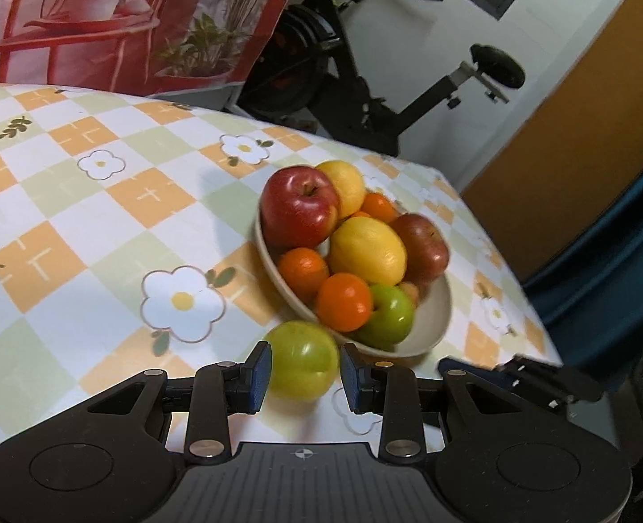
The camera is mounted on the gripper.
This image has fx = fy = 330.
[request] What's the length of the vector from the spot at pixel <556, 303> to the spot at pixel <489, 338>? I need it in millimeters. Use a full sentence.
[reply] The distance from the spot at pixel <556, 303> to the spot at pixel <489, 338> is 616 millimeters.
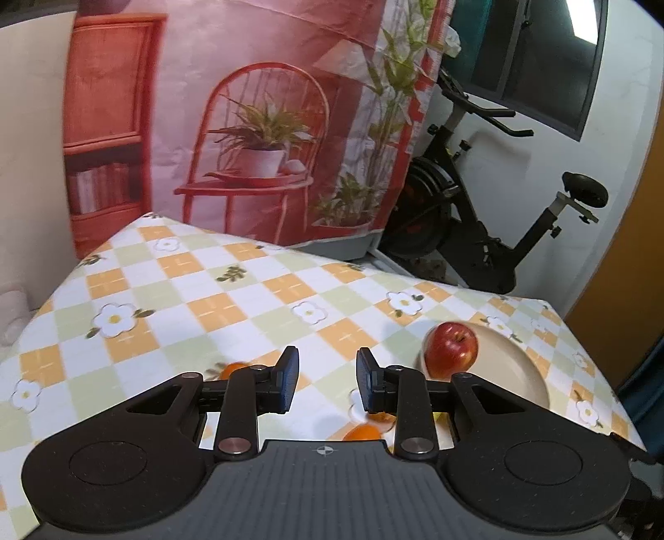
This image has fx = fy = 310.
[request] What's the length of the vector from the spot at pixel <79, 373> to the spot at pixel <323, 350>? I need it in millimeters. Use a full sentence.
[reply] The distance from the spot at pixel <79, 373> to the spot at pixel <323, 350> is 263 millimeters.
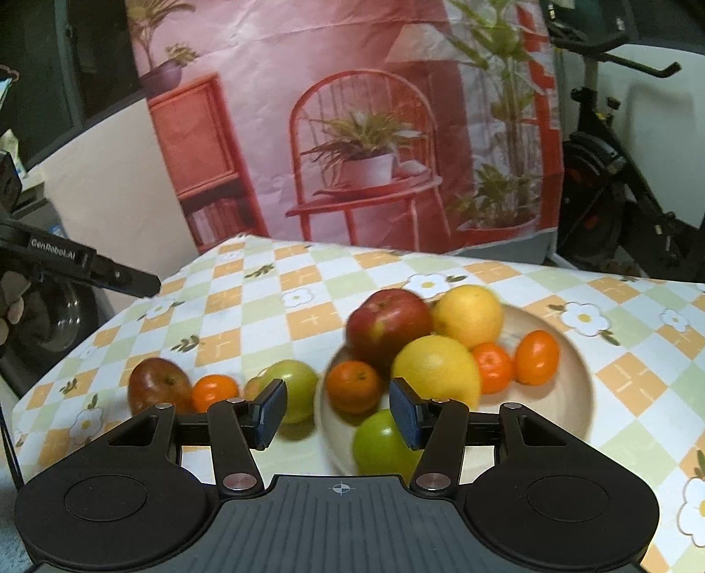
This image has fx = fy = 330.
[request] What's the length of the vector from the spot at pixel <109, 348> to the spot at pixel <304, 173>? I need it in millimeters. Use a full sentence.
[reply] The distance from the spot at pixel <109, 348> to the spot at pixel <304, 173> is 636 millimeters.
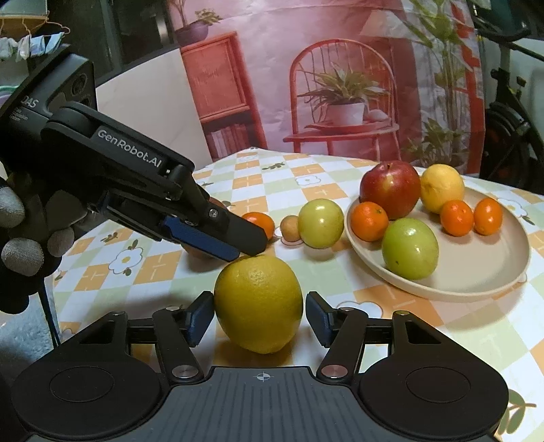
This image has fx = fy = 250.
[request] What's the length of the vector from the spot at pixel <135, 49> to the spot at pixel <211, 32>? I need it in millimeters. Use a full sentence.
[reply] The distance from the spot at pixel <135, 49> to the spot at pixel <211, 32> is 713 millimeters.
